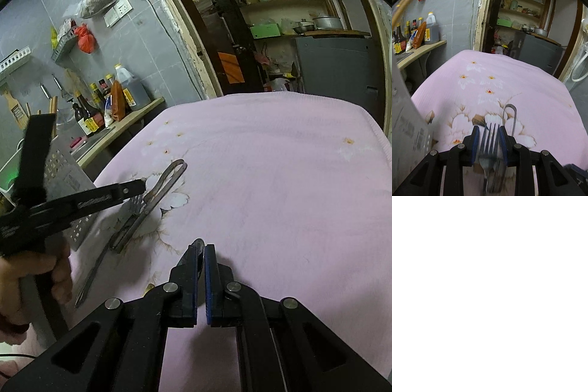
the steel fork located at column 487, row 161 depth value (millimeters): 103
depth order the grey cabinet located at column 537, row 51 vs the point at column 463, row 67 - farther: grey cabinet located at column 537, row 51
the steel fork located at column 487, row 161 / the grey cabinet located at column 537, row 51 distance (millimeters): 1016
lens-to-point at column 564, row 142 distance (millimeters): 129
